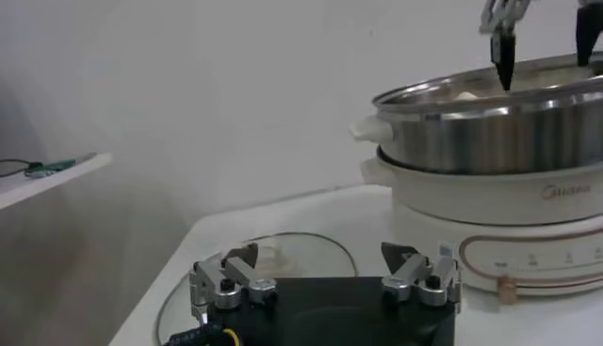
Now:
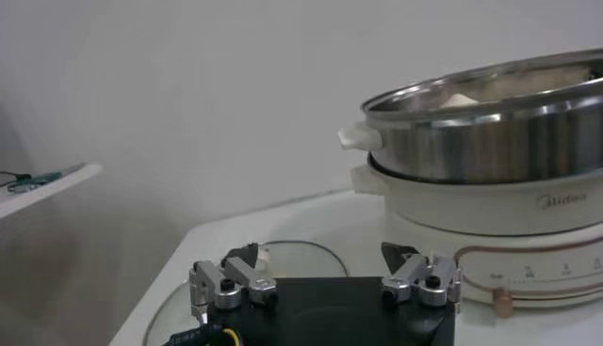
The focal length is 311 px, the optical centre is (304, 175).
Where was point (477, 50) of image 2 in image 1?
[483, 51]
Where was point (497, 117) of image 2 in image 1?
[505, 111]
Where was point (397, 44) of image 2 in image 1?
[405, 43]
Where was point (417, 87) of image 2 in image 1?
[426, 85]
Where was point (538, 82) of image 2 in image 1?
[544, 81]
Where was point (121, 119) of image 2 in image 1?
[132, 111]
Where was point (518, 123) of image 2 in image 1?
[525, 116]
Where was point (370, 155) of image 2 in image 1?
[380, 148]
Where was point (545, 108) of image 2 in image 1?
[551, 102]
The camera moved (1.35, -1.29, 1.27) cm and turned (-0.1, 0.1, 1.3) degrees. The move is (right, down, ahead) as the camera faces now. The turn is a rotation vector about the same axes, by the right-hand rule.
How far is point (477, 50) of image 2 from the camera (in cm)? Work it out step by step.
Same point in image 1: (483, 51)
Lens distortion: small
Corrected for the turn = (483, 51) rotated by (0.1, -0.1, -1.3) degrees = (480, 46)
Disparity in y = 46 - 50 = -4 px, too small to triangulate
Estimated depth ≈ 63.7 cm
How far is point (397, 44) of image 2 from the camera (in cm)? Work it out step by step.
Same point in image 1: (405, 43)
Lens distortion: small
Corrected for the turn = (405, 43) rotated by (0.1, -0.1, -1.3) degrees = (401, 40)
Disparity in x = 401 - 397 = 4 px, too small to triangulate
Estimated depth ≈ 63.4 cm
